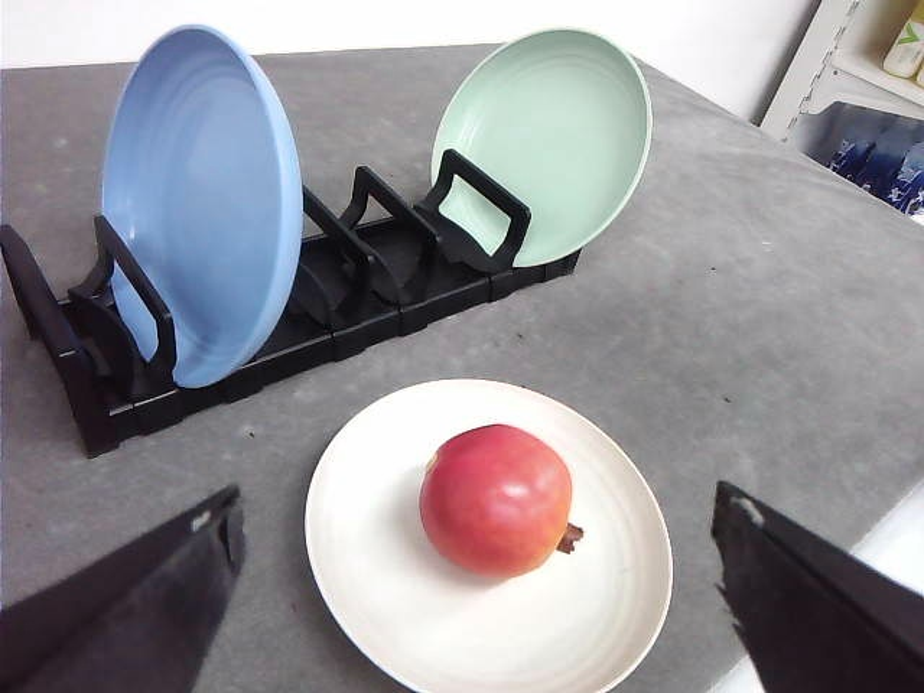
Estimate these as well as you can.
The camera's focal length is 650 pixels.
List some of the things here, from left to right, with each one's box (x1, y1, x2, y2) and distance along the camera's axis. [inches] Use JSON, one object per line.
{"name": "black dish rack", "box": [0, 150, 579, 456], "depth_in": 19.9}
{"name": "blue plate", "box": [103, 26, 302, 387], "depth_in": 16.2}
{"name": "white plate", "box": [305, 380, 671, 693], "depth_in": 13.8}
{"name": "red pomegranate", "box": [420, 424, 583, 578], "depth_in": 12.2}
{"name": "green plate", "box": [432, 29, 653, 267], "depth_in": 22.3}
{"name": "white shelf", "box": [801, 51, 924, 120], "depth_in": 60.0}

